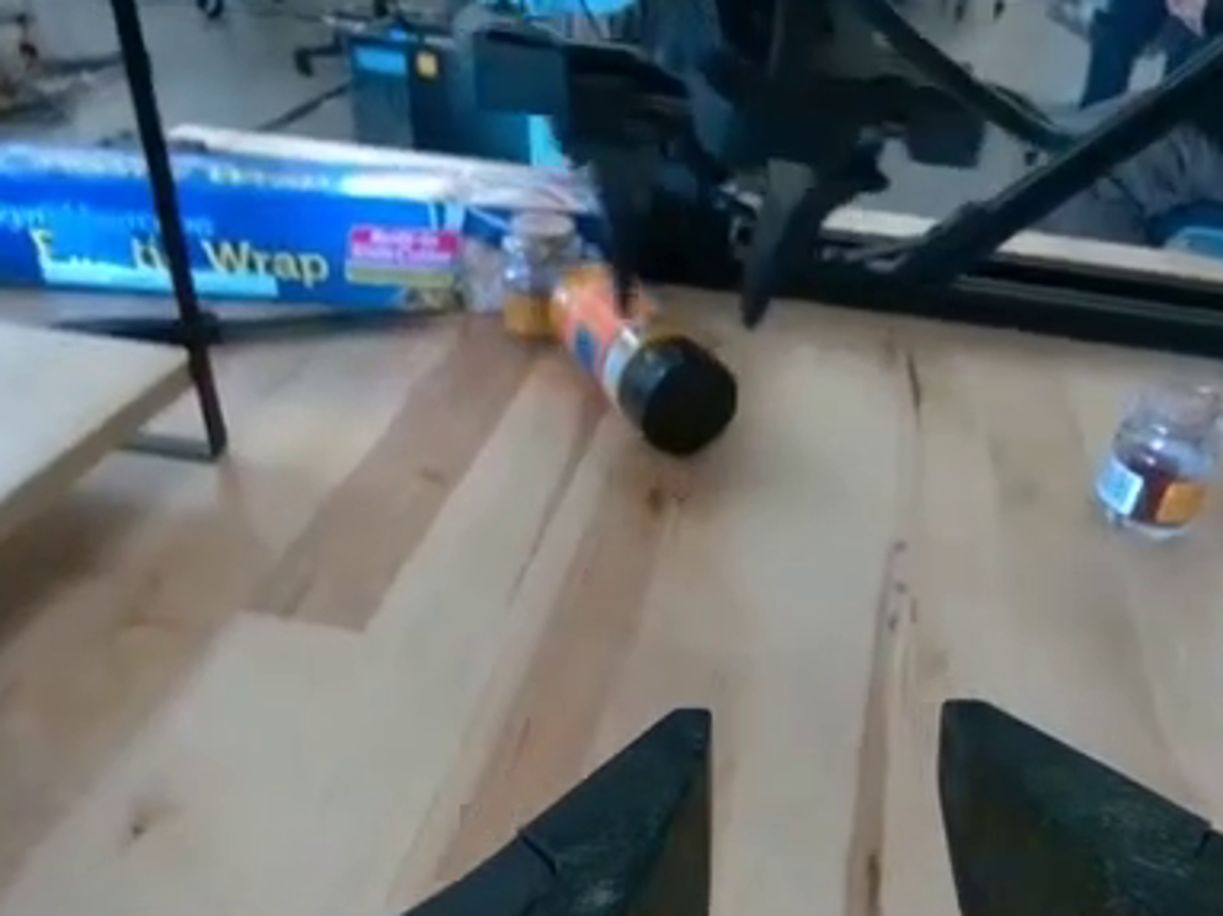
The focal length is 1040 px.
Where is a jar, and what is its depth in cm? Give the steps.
Position in the image: (1151, 480)
Opposite edges: (1136, 529), (1189, 385)
Apparent size = sqrt((1189 - 1136)**2 + (529 - 385)**2) = 153 px
Real size ~ 6.0 cm
Distance from the camera = focal length * real size / apparent size = 1040 * 6.0 / 153 = 40.8 cm
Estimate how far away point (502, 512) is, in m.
0.404
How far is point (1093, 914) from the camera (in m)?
0.070
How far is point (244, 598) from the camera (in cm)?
35.2
